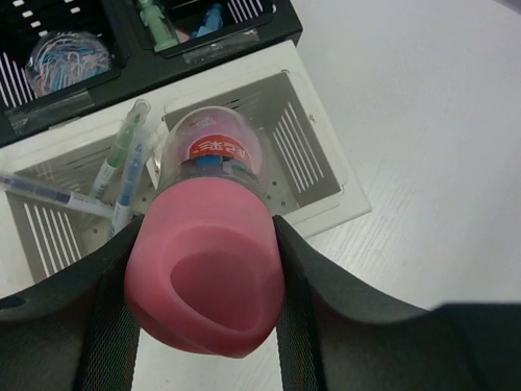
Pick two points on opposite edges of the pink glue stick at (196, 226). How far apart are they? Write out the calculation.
Real size ≈ 3.8 cm
Opposite edges: (148, 211), (278, 252)
Apparent size = √((278 - 148)² + (252 - 211)²) = 136 px
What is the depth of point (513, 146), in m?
0.36
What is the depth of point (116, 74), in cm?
22.4
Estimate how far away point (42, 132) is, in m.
0.22
